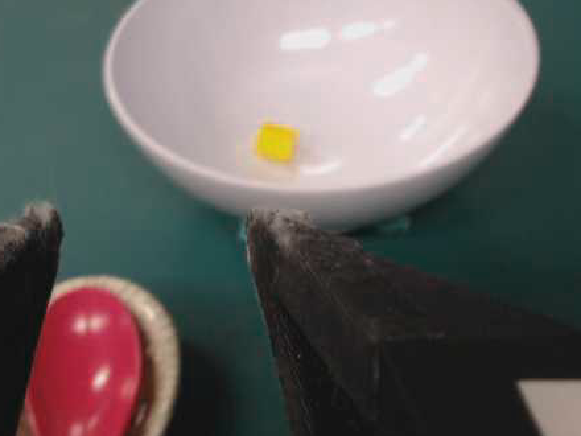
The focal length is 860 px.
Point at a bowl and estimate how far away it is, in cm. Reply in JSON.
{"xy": [332, 189], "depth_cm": 26.0}
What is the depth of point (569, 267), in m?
0.311
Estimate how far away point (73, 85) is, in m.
0.427
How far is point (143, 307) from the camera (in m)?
0.288
